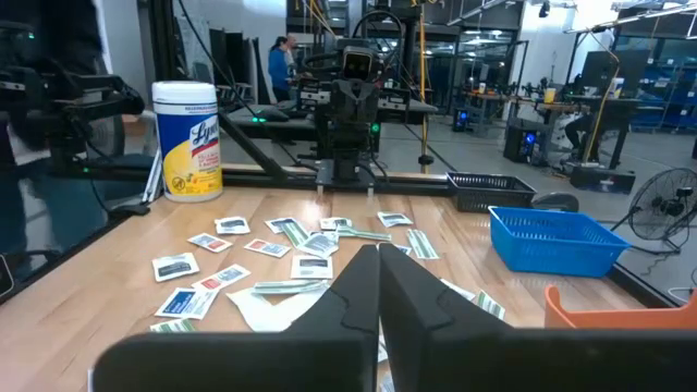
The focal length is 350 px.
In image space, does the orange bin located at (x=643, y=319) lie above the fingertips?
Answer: no
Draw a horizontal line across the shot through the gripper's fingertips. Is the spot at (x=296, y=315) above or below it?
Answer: below
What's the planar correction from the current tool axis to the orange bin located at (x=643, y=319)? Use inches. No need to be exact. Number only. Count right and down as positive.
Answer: 11, 7
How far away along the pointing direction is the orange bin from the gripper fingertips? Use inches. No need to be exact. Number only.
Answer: 7
